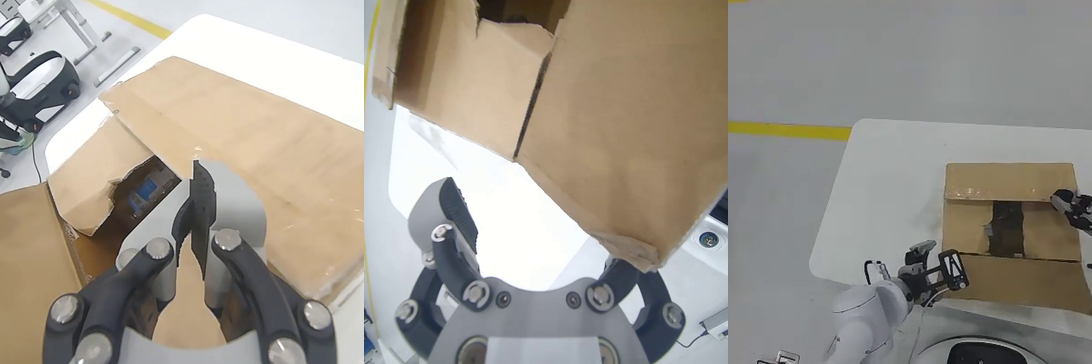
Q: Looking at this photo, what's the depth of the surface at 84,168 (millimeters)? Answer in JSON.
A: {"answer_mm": 313}
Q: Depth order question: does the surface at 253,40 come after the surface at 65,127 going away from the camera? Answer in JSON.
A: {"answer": false}
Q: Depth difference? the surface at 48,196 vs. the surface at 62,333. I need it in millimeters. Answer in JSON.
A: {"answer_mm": 255}
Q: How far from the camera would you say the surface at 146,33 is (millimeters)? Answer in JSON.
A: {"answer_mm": 2161}
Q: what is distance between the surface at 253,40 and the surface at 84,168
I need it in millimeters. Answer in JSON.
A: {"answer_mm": 461}
